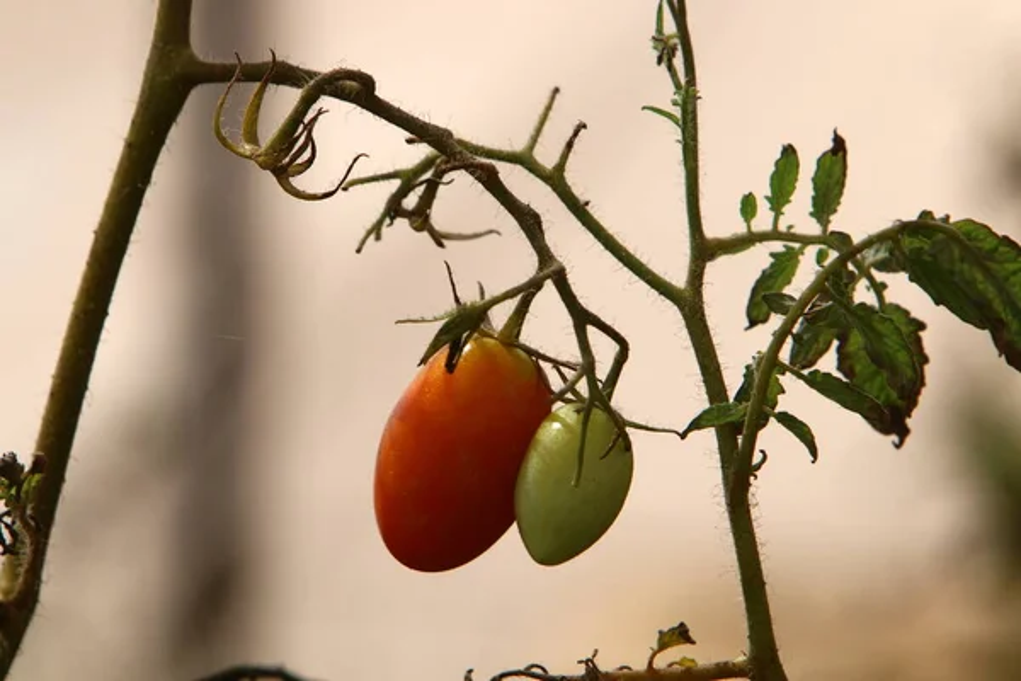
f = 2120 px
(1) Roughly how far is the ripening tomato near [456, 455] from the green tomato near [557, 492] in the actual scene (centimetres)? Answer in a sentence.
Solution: They're about 3.1cm apart.
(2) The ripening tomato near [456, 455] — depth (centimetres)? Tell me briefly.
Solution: Approximately 48.5cm.
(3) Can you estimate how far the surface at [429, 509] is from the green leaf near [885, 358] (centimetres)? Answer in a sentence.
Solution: It's about 11.0cm.
